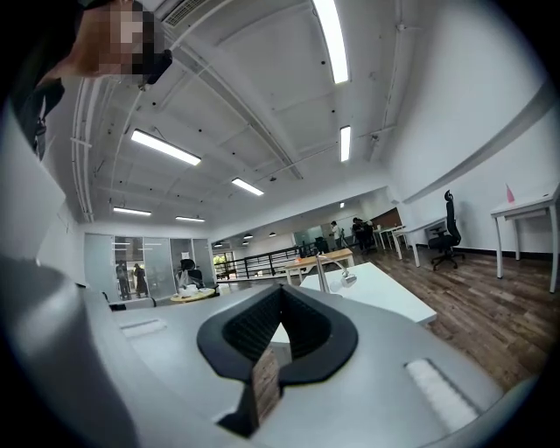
lamp visible? True or false?
Answer: true
depth from camera for the spot at pixel (228, 178)
(Unit: feet)
Answer: 12.9 ft
distance from camera to the spot at pixel (318, 110) (feet)?
Answer: 6.9 ft
